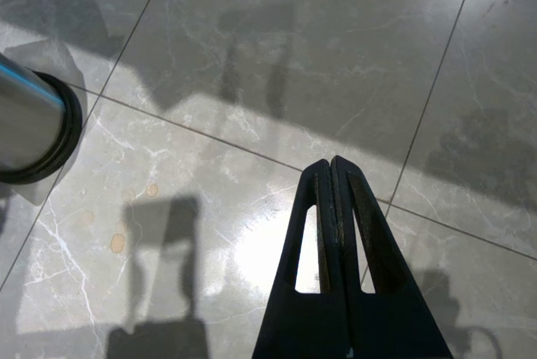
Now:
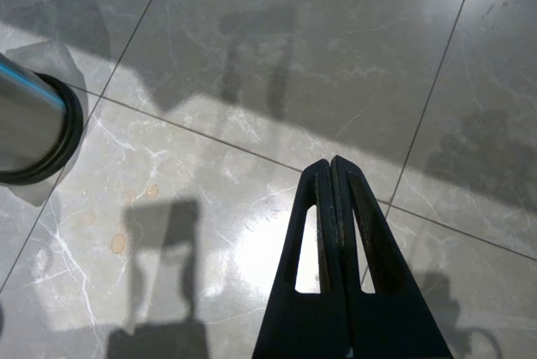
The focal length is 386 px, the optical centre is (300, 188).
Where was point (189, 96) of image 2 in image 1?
[189, 95]
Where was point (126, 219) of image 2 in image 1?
[125, 218]
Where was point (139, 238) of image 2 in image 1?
[138, 237]
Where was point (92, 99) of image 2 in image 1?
[92, 98]
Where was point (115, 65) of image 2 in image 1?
[114, 64]
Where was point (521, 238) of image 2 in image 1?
[522, 237]
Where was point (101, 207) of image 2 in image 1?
[101, 206]
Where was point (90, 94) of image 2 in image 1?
[89, 93]
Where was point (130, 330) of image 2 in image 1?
[129, 329]
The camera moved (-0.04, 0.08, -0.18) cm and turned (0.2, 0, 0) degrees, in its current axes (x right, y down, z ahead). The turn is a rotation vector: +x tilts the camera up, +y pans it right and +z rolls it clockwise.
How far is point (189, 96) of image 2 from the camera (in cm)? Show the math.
Match in image 1: (189, 95)
Lens distortion: small
Corrected for the turn = (189, 95) rotated by (-0.2, 0, 0) degrees = (189, 96)
Shift in x = 189 - 189 = 0 px, too small to triangulate
Depth by eye ~ 73.3 cm
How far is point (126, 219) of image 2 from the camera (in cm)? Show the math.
Match in image 1: (125, 218)
Lens distortion: small
Corrected for the turn = (125, 218) rotated by (-0.2, 0, 0) degrees = (125, 219)
Shift in x = 125 - 126 = -1 px, too small to triangulate
Depth by eye ~ 69.8 cm
